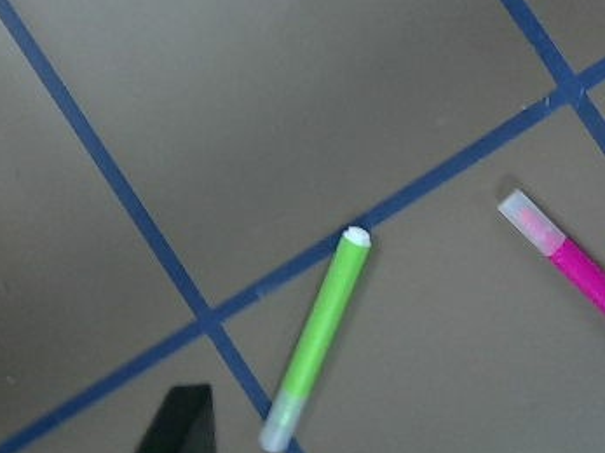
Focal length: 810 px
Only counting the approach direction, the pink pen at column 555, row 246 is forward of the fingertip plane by 10.0 inches.
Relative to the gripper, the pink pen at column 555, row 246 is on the right.
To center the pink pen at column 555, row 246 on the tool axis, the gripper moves 2.9 inches right and 1.6 inches down.
